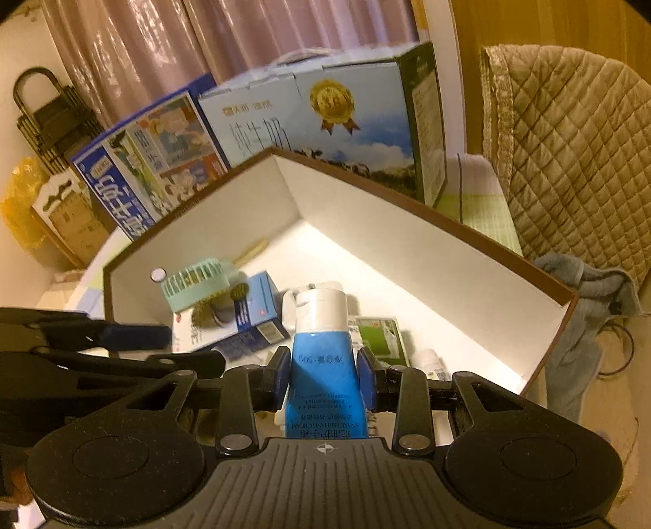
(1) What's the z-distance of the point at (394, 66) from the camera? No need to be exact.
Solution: 190 mm
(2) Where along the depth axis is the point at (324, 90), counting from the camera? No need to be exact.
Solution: 237 mm
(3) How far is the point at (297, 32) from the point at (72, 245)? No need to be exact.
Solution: 1365 mm
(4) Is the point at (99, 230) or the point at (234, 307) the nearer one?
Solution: the point at (234, 307)
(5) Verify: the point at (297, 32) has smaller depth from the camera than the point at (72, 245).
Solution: yes
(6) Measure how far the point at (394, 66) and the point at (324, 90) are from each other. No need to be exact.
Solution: 73 mm
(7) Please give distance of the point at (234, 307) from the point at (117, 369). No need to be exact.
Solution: 181 mm
